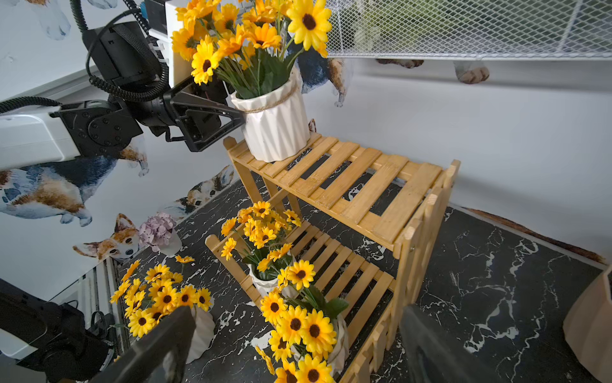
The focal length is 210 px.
The gripper is lined up with the top-shelf sunflower pot at [278, 132] once it moves 3 centimetres left and 3 centimetres up.
The distance between the lens and the top-shelf sunflower pot at [278, 132] is 26 centimetres.
